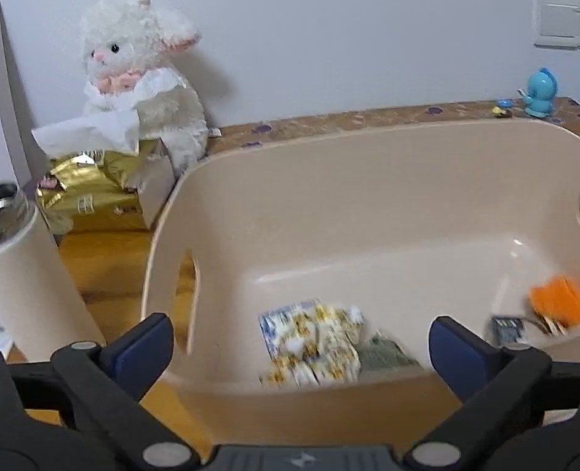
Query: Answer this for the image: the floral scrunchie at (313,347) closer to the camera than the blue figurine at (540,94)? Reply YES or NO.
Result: YES.
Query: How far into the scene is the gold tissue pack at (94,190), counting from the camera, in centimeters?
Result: Around 43.5 cm.
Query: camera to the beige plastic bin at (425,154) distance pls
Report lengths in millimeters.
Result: Around 319 mm.
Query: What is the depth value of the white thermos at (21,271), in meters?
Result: Around 0.238 m.
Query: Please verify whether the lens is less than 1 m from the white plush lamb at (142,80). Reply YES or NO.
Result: YES.
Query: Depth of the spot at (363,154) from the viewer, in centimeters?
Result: Around 31.7 cm.
